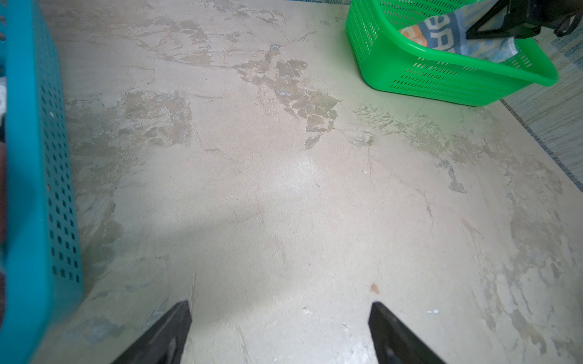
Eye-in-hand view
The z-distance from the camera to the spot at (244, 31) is 0.357 meters.
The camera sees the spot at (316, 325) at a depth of 0.195 meters.
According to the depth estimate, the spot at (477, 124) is 0.413 meters from the camera.
